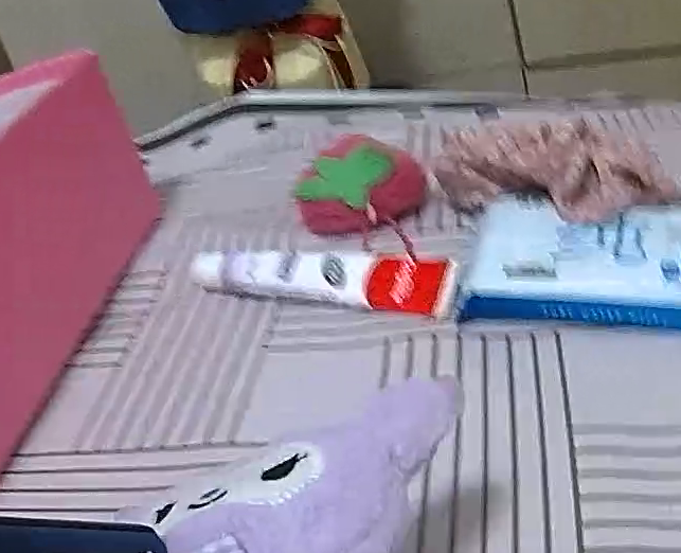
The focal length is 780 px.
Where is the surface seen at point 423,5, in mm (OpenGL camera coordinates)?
(123, 378, -1054)

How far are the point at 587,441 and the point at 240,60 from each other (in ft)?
2.353

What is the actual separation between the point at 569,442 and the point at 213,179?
32.5cm

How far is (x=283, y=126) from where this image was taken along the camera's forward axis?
0.583 meters

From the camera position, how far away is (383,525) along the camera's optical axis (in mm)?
154

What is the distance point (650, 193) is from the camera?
1.109 feet

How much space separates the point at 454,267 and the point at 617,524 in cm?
15.8

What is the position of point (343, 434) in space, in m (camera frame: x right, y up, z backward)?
(0.001, -0.034, -0.170)

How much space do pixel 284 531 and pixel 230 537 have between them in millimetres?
11

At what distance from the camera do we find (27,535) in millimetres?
130

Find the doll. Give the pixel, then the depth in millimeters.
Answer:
[307, 491], 157 millimeters

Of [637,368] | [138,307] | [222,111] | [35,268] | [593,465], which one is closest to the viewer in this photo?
[593,465]

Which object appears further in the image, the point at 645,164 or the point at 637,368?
the point at 645,164

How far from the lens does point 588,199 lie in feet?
1.138

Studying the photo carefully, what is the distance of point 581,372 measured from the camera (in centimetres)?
29.4

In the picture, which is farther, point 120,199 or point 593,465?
point 120,199

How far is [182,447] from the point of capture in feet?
0.985

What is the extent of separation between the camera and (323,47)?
88.2 cm
